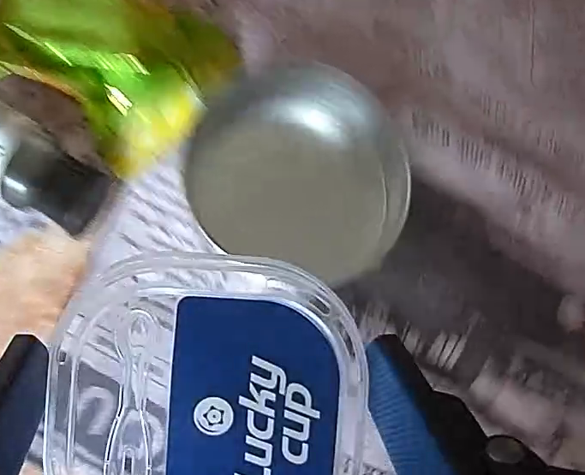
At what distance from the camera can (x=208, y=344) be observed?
10.7cm

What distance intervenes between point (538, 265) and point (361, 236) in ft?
0.25

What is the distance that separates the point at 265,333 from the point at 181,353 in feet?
0.06

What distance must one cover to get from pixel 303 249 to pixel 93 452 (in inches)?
3.87

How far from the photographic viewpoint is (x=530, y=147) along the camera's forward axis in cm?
20.8

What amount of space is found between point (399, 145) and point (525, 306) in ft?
0.26

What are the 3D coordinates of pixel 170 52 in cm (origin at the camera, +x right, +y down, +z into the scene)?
(-4.0, -6.3, 16.8)

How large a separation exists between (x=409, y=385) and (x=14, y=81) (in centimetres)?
16.6

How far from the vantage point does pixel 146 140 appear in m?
0.17

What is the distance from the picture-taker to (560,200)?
0.20 m

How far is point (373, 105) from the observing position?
19.8 centimetres

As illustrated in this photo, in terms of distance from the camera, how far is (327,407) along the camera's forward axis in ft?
0.35

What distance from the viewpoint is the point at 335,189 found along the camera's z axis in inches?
7.30

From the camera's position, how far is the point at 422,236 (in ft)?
0.61

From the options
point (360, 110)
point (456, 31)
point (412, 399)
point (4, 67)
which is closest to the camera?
point (412, 399)

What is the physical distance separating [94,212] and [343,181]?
8.7 cm

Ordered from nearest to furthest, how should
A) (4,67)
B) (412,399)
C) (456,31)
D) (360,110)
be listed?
(412,399) < (4,67) < (360,110) < (456,31)

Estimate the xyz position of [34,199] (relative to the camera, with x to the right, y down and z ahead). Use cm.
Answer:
(-7.6, -1.1, 14.4)

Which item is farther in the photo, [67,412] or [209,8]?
[209,8]

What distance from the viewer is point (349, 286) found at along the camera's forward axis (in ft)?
0.58

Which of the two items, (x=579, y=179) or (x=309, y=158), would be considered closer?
(x=309, y=158)

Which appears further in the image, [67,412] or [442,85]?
[442,85]

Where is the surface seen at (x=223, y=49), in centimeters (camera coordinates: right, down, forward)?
(-2.4, -6.9, 18.3)
